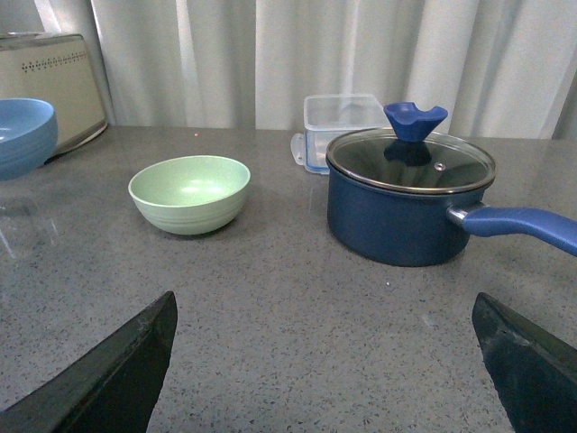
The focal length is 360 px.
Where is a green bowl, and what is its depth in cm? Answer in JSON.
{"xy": [189, 194], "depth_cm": 47.1}
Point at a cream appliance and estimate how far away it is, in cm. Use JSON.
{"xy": [45, 67], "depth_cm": 58.5}
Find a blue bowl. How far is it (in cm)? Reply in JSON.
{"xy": [27, 151], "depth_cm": 41.1}
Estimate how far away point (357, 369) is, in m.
0.261
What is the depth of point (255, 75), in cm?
71.5
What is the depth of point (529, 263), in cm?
36.7
